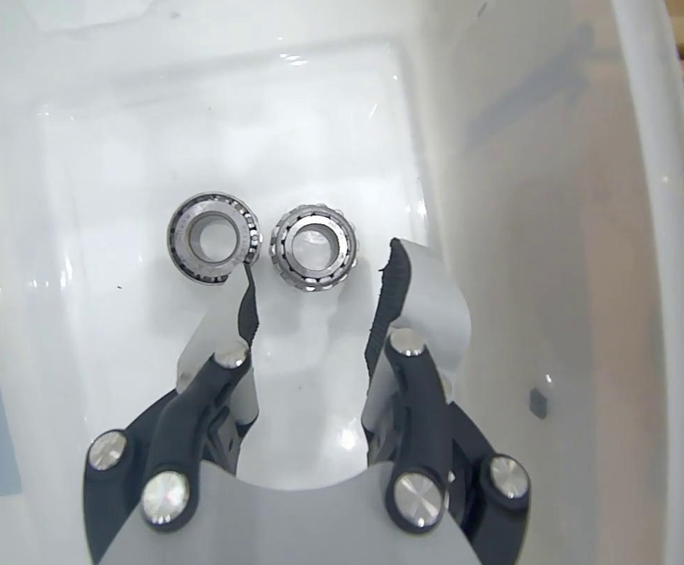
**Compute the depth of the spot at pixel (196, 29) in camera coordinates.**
approximately 13.7 cm

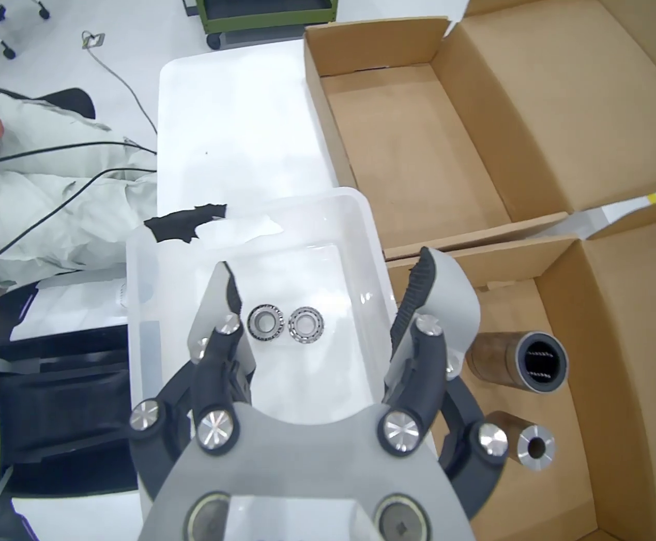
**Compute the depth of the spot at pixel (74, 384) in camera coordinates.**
approximately 46.8 cm

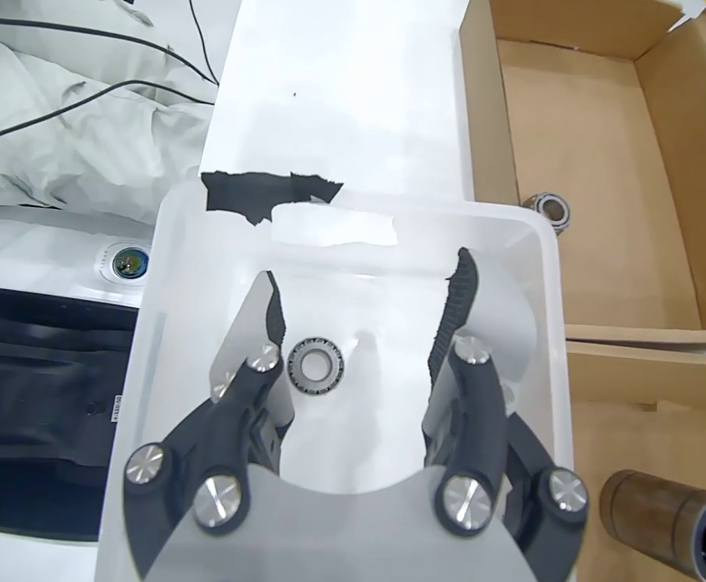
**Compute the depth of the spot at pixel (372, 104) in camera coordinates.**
approximately 28.6 cm

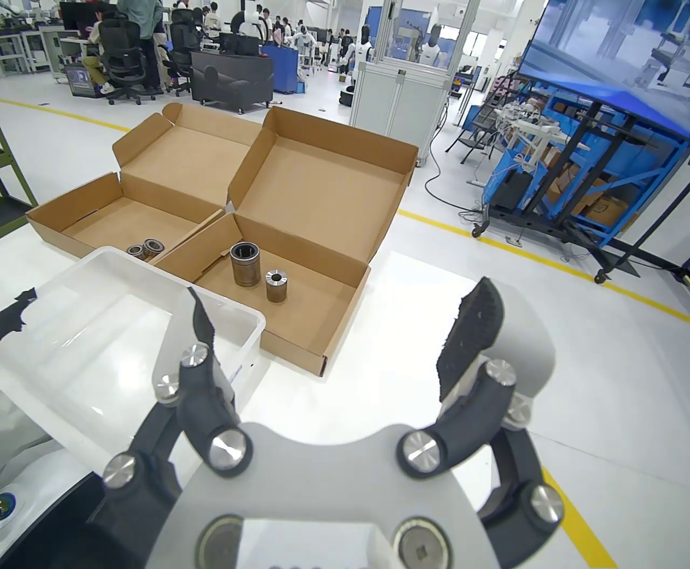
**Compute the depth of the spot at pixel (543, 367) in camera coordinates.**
approximately 7.6 cm

